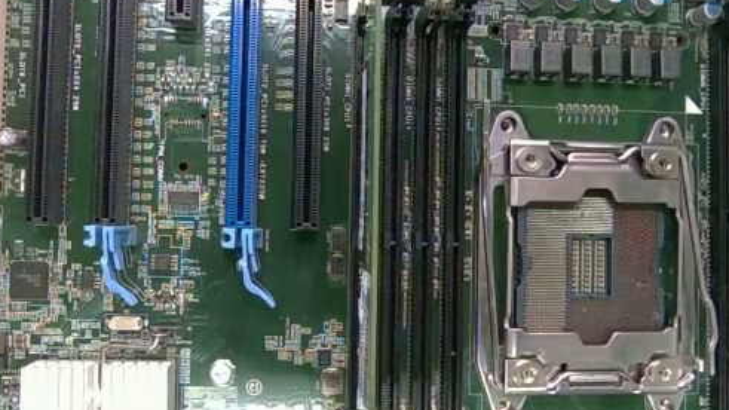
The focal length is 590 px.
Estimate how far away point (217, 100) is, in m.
0.192
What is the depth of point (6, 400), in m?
0.184
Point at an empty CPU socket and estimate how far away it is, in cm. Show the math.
Location: (593, 266)
Endpoints: (594, 144), (596, 392)
Size in pixels = √((596 - 594)² + (392 - 144)²) = 248 px
True size ≈ 8.3 cm
Distance from the camera = focal length × true size / size in pixels = 590 × 8.3 / 248 = 19.7 cm
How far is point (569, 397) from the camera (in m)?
0.197
